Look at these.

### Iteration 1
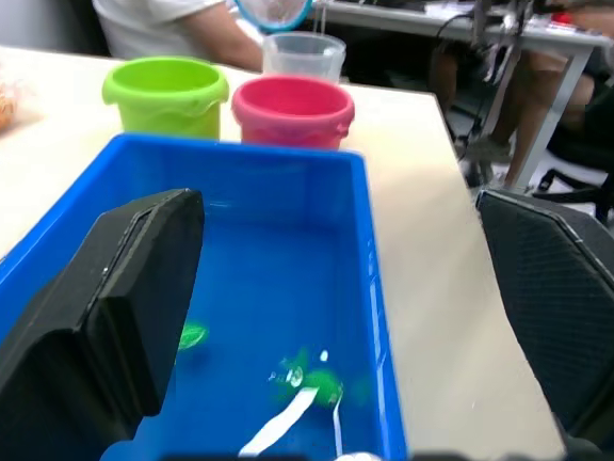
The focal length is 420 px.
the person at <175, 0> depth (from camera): 77.8 cm
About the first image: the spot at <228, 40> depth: 83.4 cm

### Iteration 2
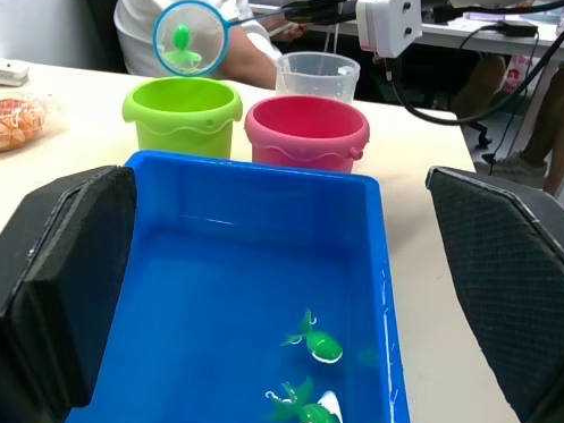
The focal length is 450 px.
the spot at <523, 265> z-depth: 7.0 cm
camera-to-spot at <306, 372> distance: 24.6 cm
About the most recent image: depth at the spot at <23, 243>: 6.0 cm
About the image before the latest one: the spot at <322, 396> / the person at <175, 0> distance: 81.6 cm
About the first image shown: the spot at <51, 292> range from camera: 5.8 cm
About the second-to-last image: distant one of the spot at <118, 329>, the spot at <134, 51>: the spot at <134, 51>
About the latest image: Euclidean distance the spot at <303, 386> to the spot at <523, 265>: 19.0 cm
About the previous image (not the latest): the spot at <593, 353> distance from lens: 6.2 cm
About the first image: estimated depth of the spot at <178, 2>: 77.9 cm
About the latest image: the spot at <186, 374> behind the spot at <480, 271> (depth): 15.8 cm
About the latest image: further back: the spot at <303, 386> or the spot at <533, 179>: the spot at <533, 179>
